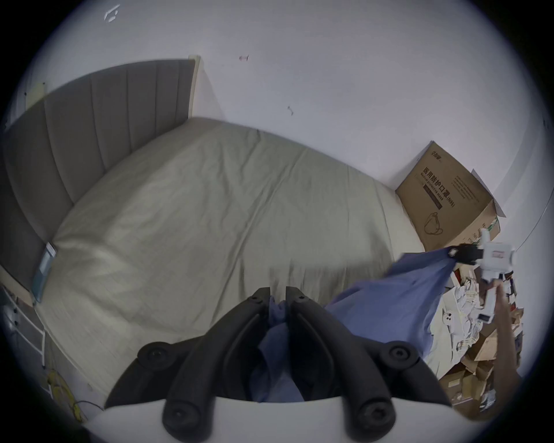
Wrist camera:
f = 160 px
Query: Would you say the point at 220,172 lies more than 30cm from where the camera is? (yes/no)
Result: yes
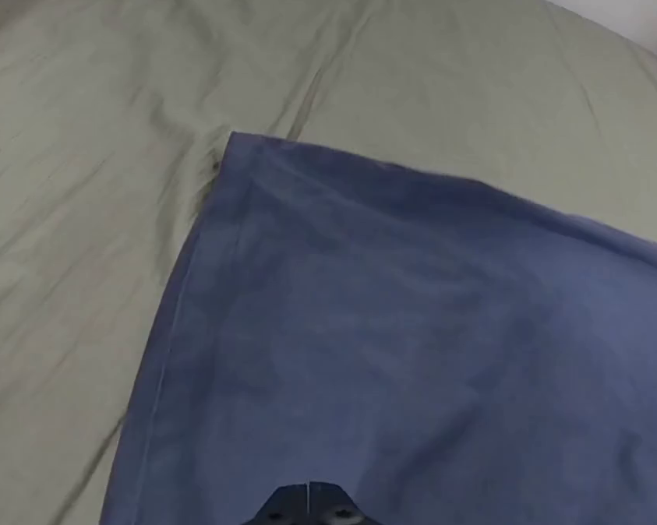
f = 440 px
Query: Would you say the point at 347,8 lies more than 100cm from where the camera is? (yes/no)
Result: no
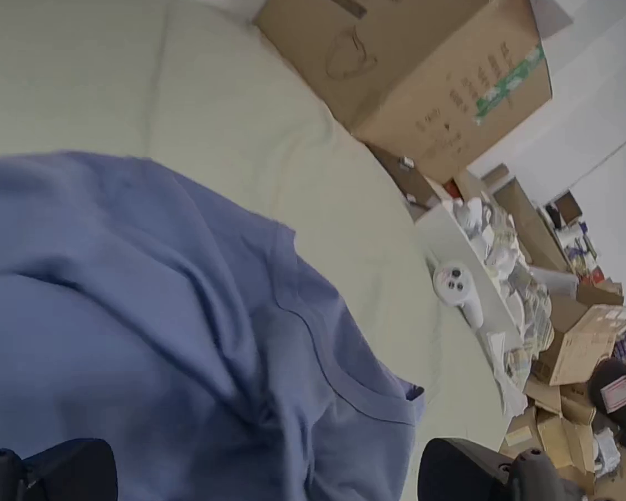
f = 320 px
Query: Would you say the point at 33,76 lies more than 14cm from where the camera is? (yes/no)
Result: yes
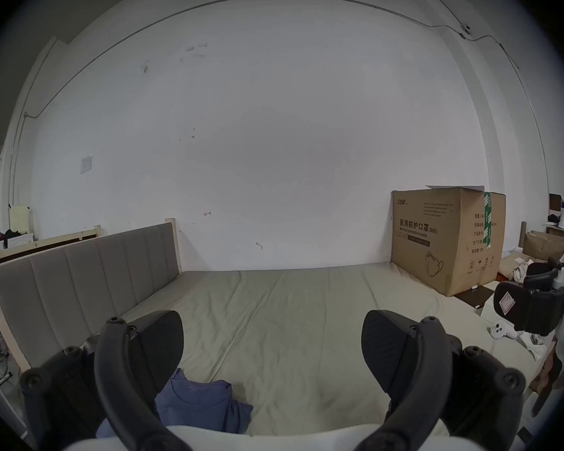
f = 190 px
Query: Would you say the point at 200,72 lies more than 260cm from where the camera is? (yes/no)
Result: no
